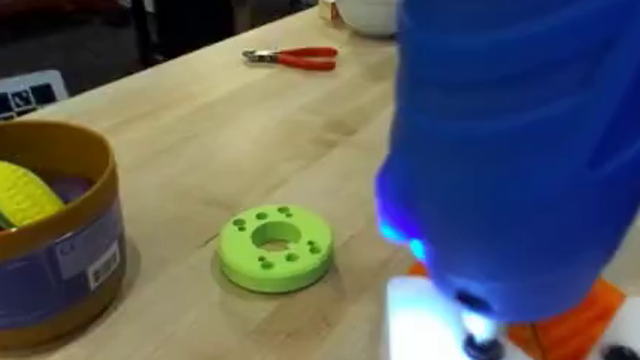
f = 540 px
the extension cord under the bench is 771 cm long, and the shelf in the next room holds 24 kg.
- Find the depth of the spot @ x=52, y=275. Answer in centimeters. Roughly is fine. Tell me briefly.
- The camera sees the spot @ x=52, y=275 at a depth of 33cm.
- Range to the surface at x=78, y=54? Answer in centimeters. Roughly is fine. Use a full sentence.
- From where the picture was taken, the surface at x=78, y=54 is about 326cm away.
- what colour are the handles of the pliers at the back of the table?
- the handles are red.
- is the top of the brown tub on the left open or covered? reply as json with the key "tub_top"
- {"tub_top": "open"}
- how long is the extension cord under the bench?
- 771 cm
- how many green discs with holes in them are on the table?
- there's one green disc.
